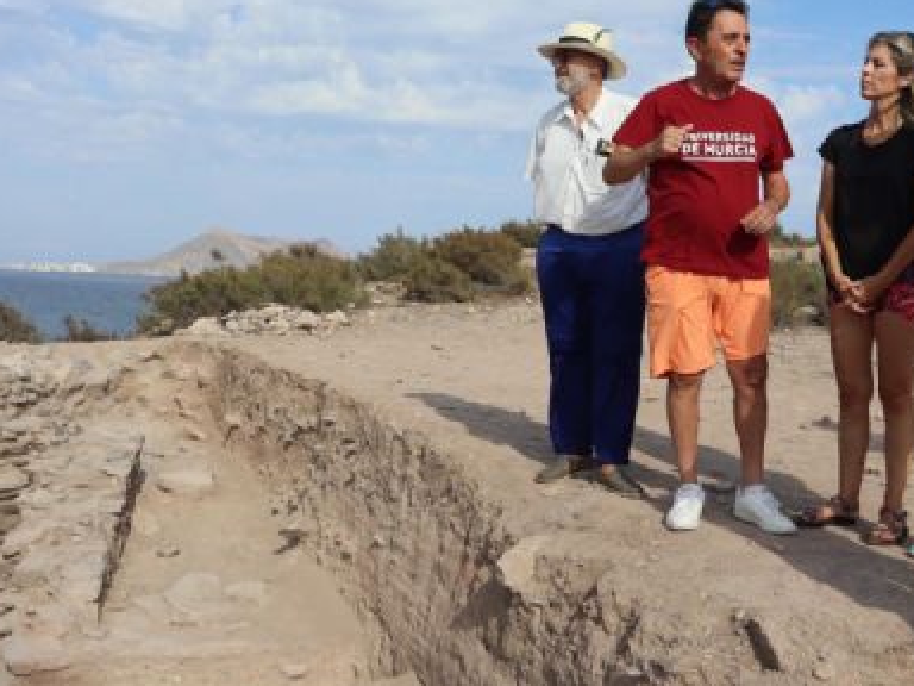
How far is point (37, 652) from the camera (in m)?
5.301
